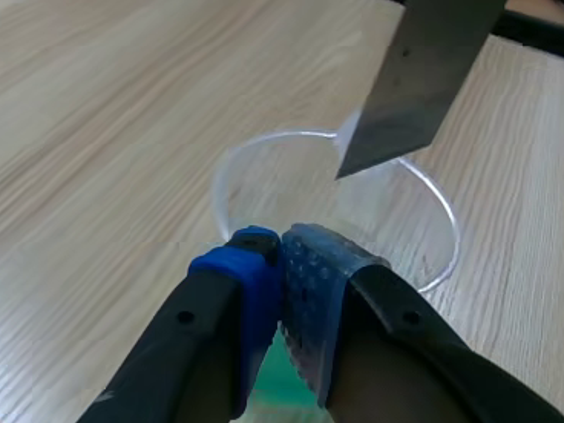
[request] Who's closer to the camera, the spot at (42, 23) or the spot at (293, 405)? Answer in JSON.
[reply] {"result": "spot at (293, 405)"}
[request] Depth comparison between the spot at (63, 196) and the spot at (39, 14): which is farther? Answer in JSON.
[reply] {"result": "spot at (39, 14)"}
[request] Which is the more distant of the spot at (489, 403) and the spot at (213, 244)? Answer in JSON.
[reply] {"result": "spot at (213, 244)"}
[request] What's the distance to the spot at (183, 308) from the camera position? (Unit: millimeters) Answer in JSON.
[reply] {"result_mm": 85}
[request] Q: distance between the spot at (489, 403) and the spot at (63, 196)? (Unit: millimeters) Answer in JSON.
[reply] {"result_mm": 293}
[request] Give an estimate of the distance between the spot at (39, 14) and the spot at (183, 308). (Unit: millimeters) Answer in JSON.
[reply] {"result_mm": 451}
